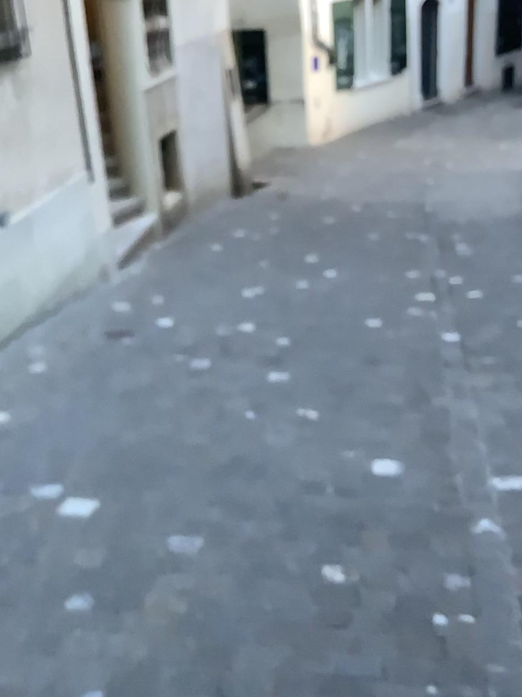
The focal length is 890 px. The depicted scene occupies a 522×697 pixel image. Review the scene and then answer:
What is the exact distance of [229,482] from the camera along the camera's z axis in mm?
3005

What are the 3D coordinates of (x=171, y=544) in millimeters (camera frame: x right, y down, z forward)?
(-260, 569, 2585)

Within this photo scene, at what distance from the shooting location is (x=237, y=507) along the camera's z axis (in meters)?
2.82

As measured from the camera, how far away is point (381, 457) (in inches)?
126

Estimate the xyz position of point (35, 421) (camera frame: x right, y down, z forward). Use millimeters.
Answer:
(-933, 299, 3653)

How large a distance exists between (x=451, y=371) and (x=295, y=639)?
7.34ft

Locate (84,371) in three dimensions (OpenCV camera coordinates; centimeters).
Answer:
(-86, 11, 430)

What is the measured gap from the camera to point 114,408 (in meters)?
3.77

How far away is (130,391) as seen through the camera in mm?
3973

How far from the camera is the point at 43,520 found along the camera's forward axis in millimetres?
2752

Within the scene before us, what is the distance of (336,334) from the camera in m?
4.75

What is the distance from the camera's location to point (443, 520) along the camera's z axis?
2.72 m

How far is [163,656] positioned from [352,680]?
1.43 feet

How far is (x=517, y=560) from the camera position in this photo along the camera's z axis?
246cm
